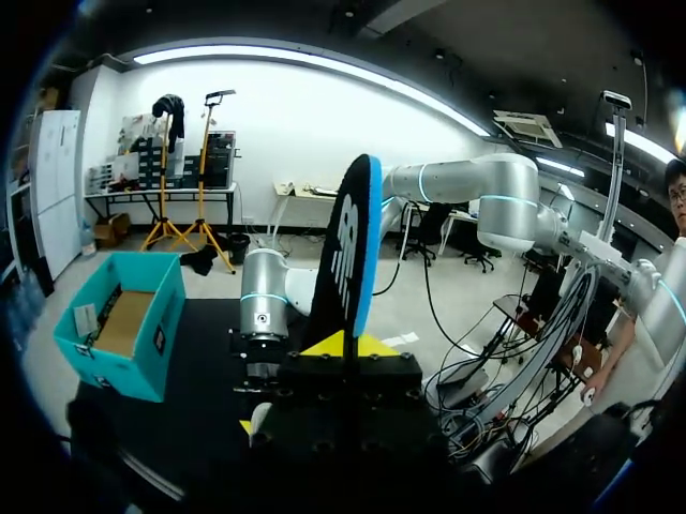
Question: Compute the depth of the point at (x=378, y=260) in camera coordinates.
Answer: 304 centimetres

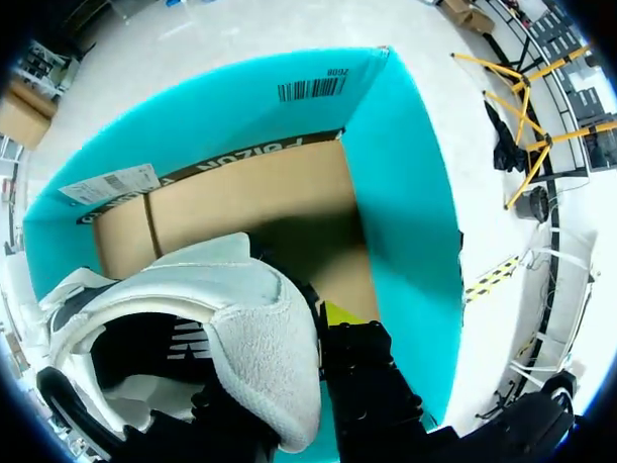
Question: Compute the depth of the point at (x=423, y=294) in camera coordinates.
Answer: 13 centimetres

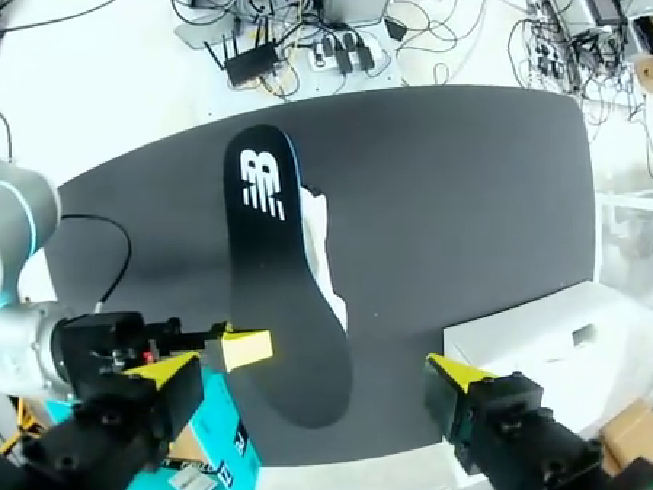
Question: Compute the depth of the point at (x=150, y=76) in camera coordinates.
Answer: 109 centimetres

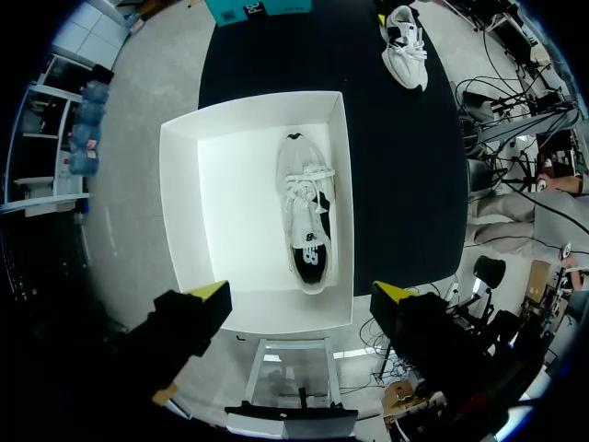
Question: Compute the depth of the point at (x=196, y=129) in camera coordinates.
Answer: 31 centimetres

